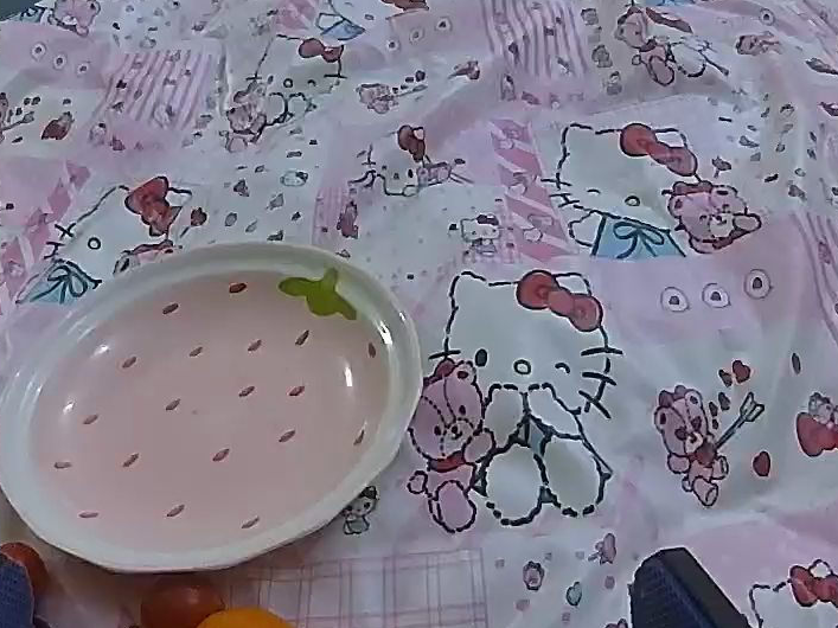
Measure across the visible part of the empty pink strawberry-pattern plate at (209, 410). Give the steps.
True size ≈ 19.8 cm
Edge pixels: (4, 494), (412, 323)
Size in pixels = sqrt((412 - 4)^2 + (494 - 323)^2) = 442 px
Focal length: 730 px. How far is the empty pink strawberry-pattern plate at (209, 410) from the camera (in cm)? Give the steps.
Depth = focal length * true size / size in pixels = 730 * 19.8 / 442 = 32.7 cm
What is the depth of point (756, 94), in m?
0.425
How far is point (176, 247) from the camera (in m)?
0.424
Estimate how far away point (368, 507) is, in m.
0.285
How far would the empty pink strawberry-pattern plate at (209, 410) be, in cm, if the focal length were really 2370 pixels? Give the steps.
Depth = focal length * true size / size in pixels = 2370 * 19.8 / 442 = 106.2 cm
